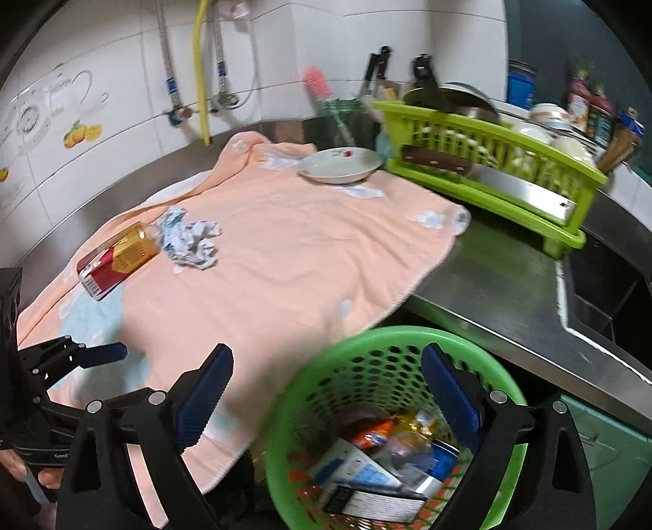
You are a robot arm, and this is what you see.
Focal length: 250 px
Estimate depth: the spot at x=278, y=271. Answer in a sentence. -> The camera depth at the spot at x=278, y=271 is 29.8 cm.
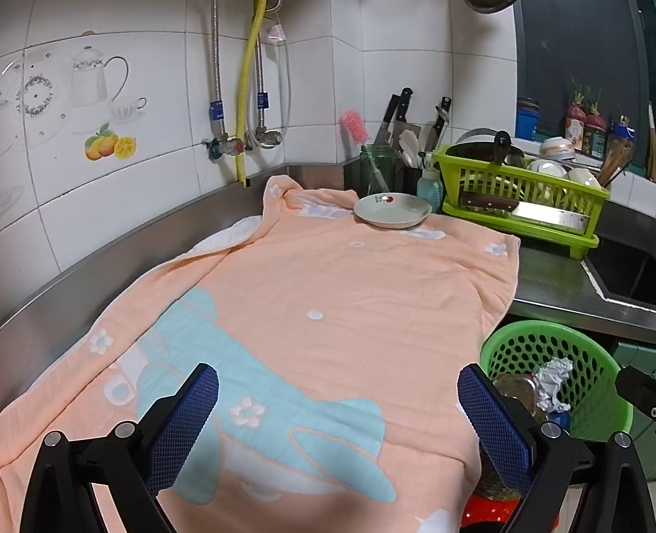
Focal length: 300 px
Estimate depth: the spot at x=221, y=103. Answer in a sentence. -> The camera depth at the spot at x=221, y=103 is 50.8 cm.
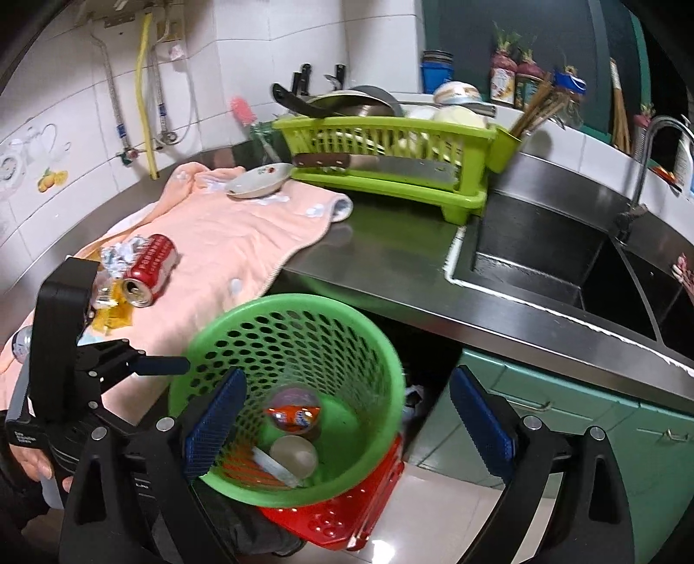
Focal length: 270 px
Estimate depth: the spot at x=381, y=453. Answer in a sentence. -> The camera depth at the spot at x=381, y=453 is 20.7 cm.
